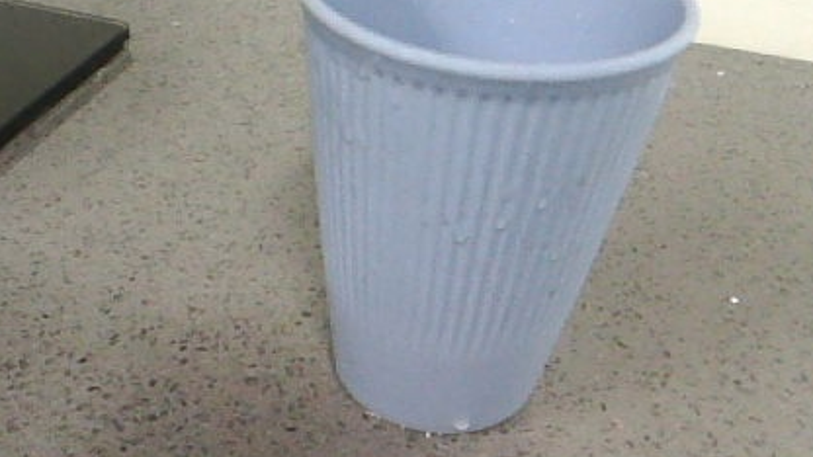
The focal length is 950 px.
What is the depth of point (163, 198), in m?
0.323
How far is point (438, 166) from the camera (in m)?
0.179
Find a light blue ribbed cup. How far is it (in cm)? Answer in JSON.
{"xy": [505, 83], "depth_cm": 16.5}
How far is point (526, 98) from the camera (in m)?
0.166
